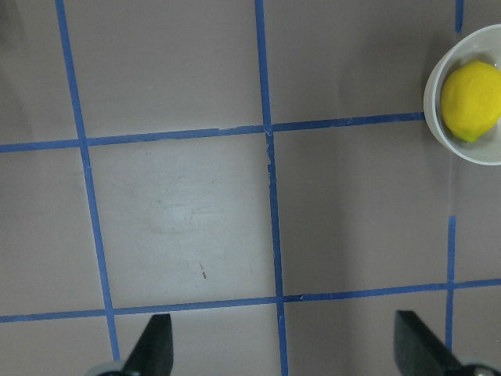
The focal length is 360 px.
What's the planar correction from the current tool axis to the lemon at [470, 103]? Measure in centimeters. 22.8 right; 12.5 up
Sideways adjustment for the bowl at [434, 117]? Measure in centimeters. 18.4 right
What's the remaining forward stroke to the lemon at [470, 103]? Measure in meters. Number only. 0.261
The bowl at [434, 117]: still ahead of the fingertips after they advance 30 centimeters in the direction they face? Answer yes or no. no
